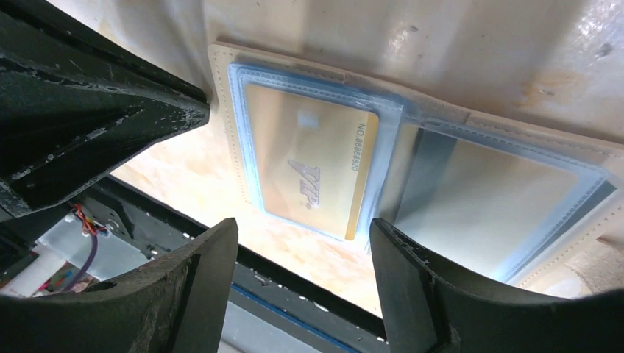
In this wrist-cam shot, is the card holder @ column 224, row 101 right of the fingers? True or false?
False.

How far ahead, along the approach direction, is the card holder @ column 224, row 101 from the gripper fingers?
Approx. 46mm.

